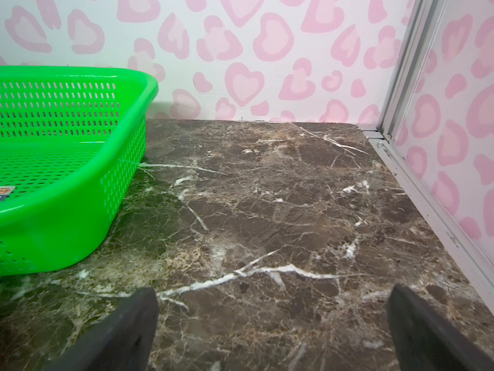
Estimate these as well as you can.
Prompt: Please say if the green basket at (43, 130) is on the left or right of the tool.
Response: left

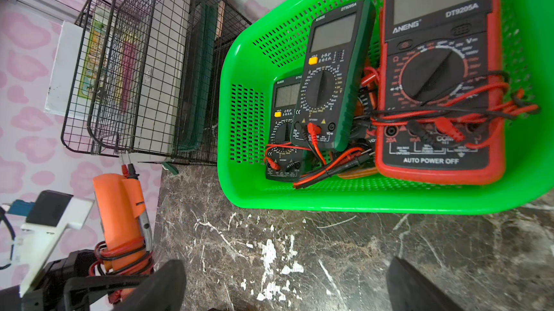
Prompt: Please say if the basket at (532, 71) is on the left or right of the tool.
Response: right

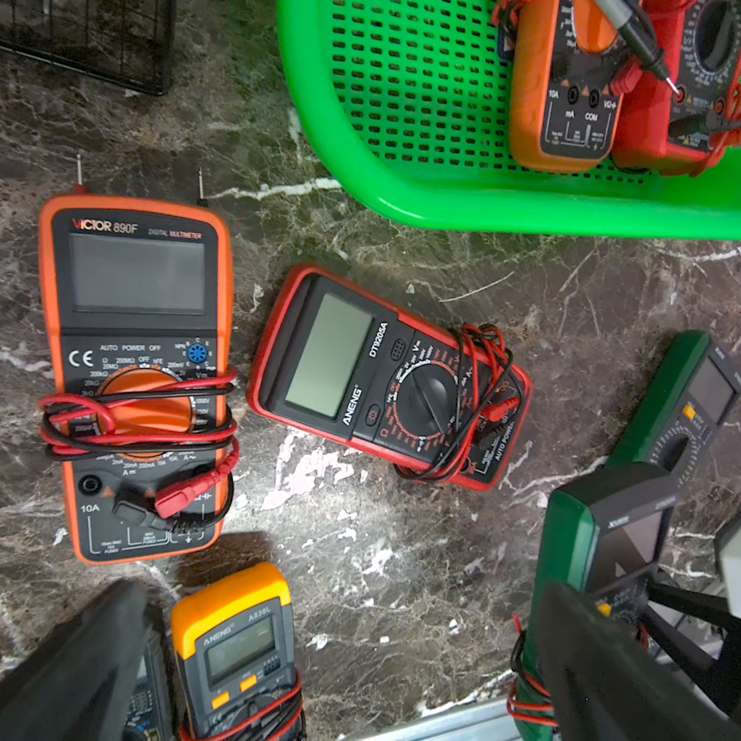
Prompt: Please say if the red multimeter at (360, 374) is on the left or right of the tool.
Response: right

